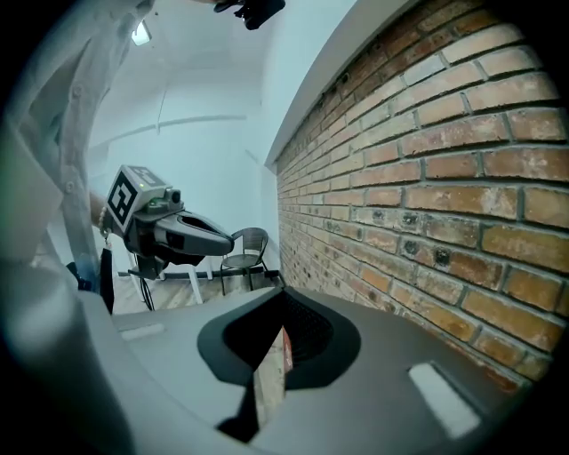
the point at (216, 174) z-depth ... 1.47m
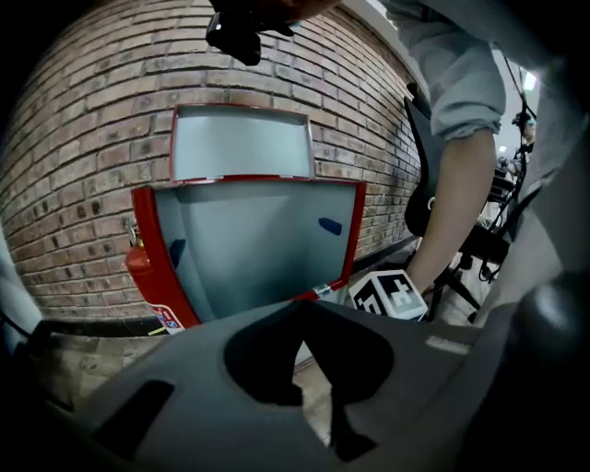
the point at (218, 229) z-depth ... 0.30m
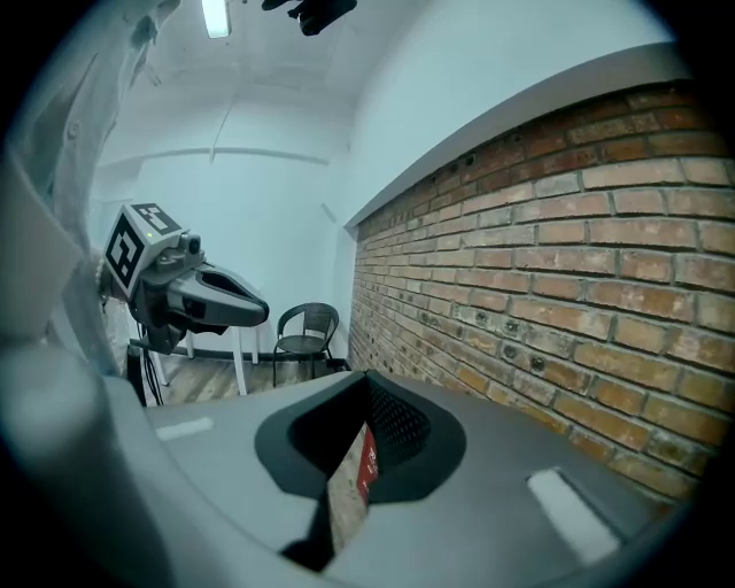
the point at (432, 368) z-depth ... 0.61m
